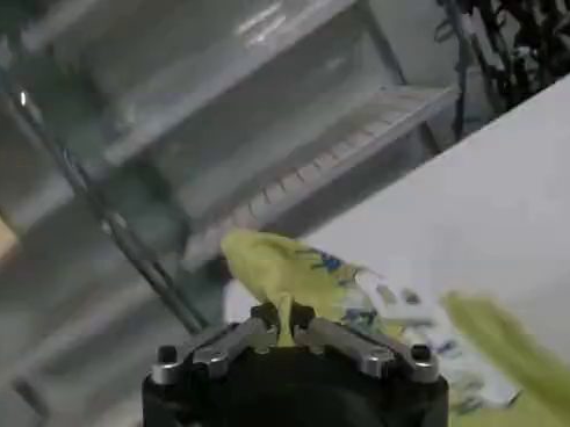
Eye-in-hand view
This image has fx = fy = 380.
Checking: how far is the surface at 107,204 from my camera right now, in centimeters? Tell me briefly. The depth of the surface at 107,204 is 91.9 cm.
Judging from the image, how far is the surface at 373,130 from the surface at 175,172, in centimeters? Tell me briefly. The real-world distance between the surface at 373,130 and the surface at 175,172 is approximately 71.4 cm.
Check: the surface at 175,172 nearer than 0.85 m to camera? No.
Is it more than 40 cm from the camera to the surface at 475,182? Yes.
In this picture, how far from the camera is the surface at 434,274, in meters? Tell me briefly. Looking through the camera, the surface at 434,274 is about 0.424 m away.
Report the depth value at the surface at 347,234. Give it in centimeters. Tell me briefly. The surface at 347,234 is at a depth of 56.1 cm.
